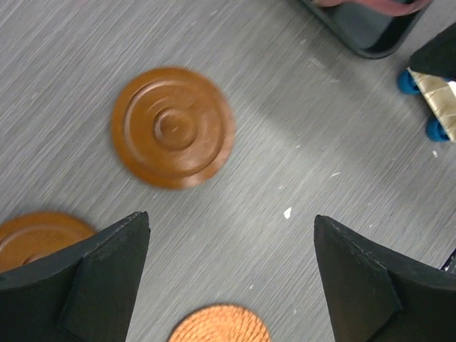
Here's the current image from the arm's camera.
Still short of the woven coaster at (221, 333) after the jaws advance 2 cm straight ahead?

no

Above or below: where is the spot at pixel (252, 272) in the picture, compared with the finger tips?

below

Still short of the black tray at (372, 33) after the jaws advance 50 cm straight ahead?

no

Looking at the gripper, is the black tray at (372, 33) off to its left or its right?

right

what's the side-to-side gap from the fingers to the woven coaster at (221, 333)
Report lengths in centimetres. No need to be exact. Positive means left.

+1

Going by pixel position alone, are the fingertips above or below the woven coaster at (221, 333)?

above

